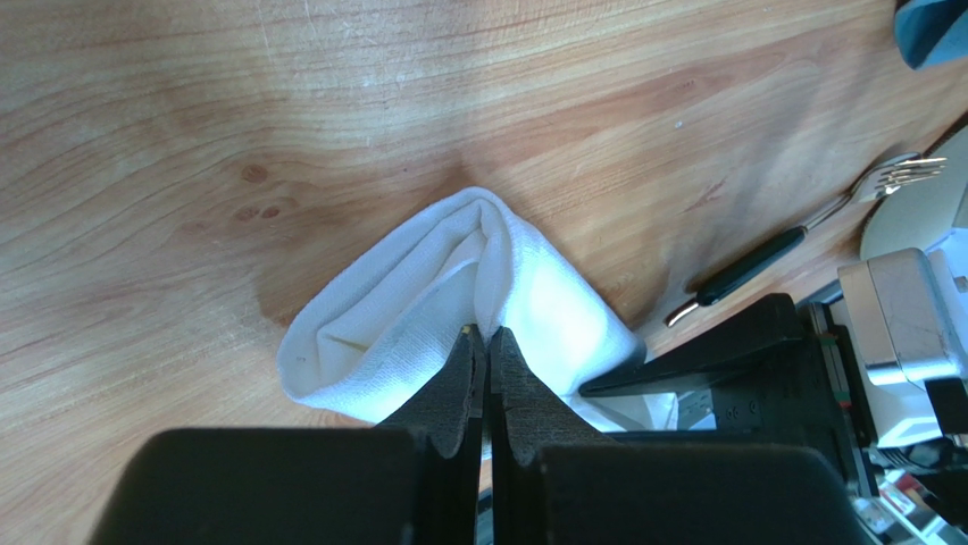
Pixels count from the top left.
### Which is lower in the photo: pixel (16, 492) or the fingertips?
pixel (16, 492)

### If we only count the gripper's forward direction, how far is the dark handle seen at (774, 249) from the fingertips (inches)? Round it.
around 5 in

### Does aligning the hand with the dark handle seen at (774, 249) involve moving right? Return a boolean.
true

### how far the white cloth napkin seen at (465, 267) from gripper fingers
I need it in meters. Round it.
around 0.02 m

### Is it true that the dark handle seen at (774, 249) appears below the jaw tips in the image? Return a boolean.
false

